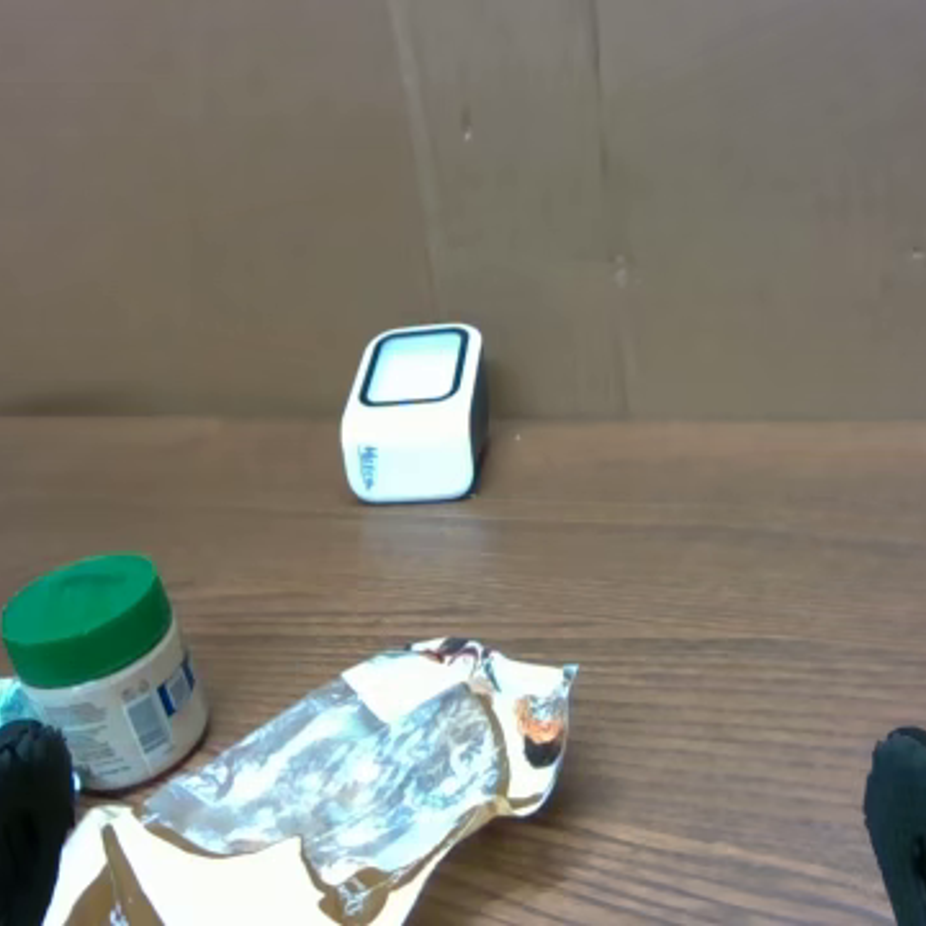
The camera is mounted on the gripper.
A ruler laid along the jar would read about 100 mm.
